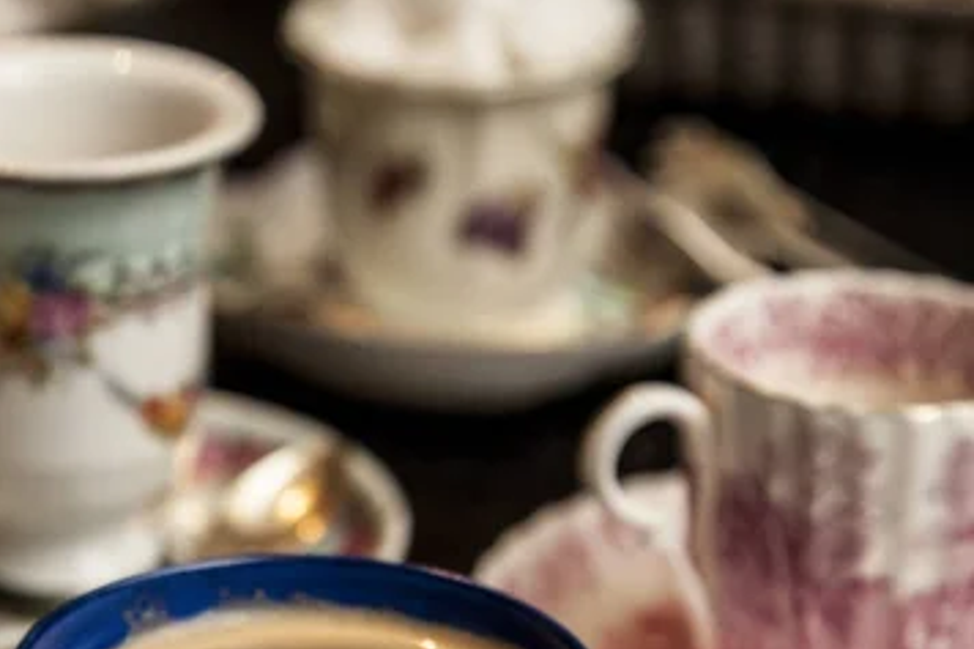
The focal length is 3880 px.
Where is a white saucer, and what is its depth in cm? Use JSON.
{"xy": [403, 360], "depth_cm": 88.8}
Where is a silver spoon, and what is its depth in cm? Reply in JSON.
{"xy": [761, 204], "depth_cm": 99.4}
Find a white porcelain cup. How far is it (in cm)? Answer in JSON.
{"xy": [461, 193], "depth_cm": 90.6}
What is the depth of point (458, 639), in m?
0.671
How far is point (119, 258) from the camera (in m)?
0.780
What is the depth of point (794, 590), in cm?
74.2
